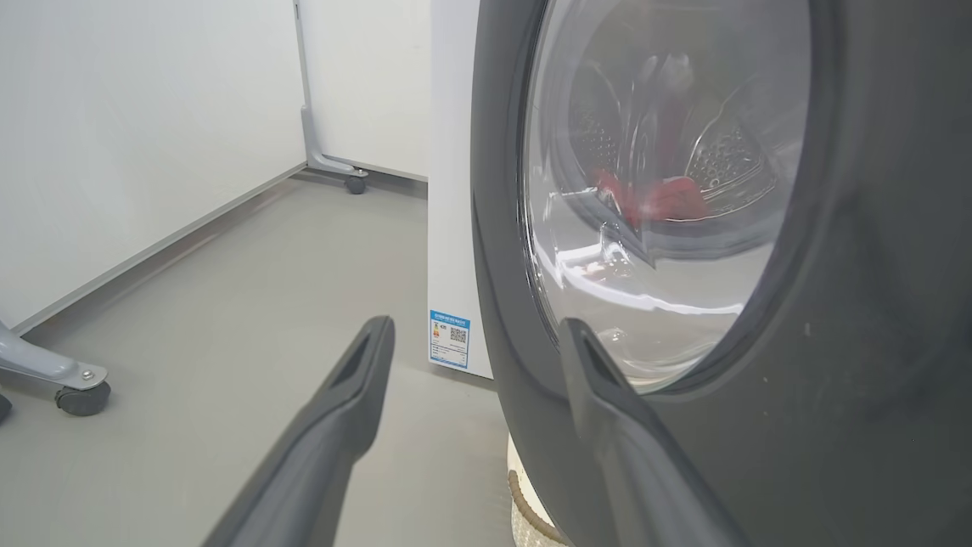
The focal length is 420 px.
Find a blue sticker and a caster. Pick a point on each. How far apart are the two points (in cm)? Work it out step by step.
Blue sticker: at (448, 341), depth ≈ 62.2 cm
Caster: at (82, 403), depth ≈ 55.3 cm
Gap in the image plane ≈ 50.8 cm
Depth gap = 62.2 - 55.3 = 6.9 cm
Straight-line distance = √(gap in the image plane² + depth gap²) = √(50.8² + 6.9²) = 51.3 cm
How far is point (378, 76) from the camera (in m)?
1.011
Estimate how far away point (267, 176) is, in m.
1.078
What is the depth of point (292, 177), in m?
1.205
